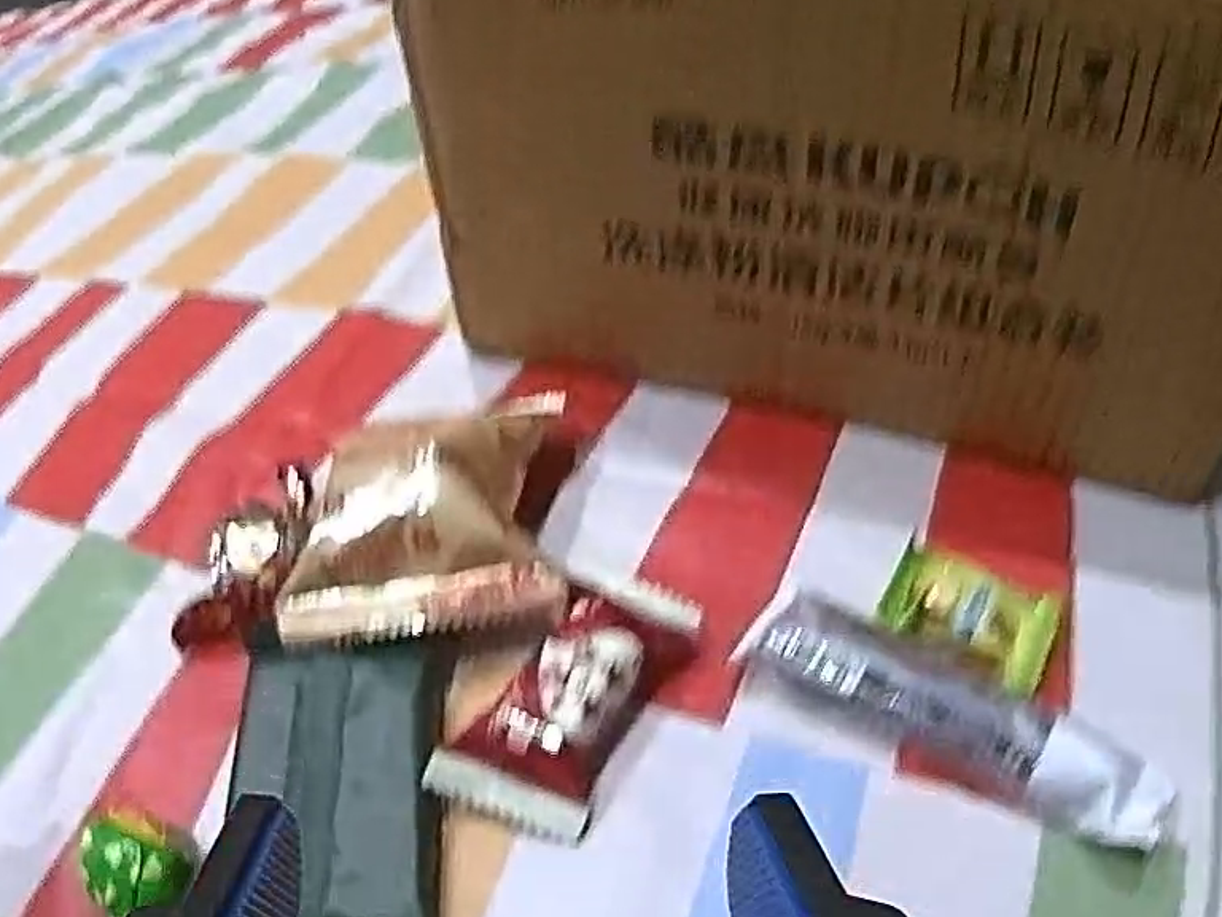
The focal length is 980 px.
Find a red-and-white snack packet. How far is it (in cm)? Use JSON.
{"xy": [530, 764], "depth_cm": 20.1}
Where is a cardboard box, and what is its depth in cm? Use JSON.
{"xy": [963, 140], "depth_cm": 18.5}
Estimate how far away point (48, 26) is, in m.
0.74
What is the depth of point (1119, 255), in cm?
18.7
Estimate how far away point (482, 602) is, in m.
0.22
